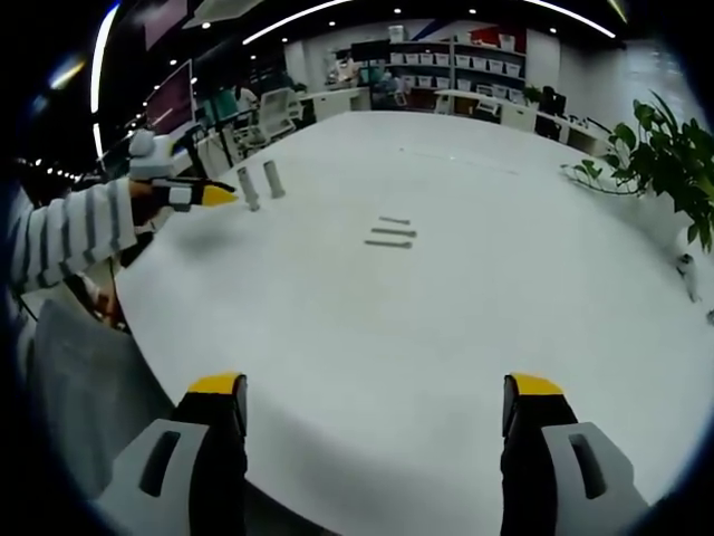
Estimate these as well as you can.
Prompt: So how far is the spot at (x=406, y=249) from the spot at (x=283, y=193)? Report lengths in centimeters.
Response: 25.0 centimeters

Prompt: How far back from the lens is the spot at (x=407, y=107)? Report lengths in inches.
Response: 152.7 inches

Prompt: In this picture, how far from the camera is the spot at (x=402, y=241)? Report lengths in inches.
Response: 10.3 inches

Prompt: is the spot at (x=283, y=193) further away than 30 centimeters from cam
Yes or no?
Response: yes

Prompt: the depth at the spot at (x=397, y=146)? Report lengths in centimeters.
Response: 49.7 centimeters

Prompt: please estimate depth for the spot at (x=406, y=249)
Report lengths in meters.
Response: 0.253 meters

